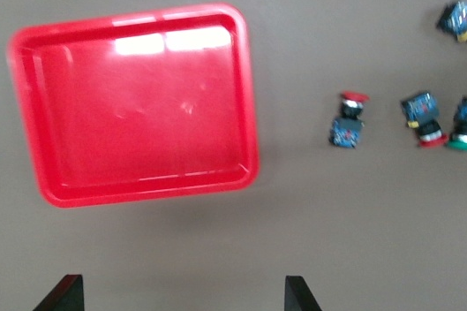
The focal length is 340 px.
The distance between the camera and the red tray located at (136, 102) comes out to 514 millimetres.
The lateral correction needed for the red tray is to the left.
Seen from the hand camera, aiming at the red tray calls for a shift up.
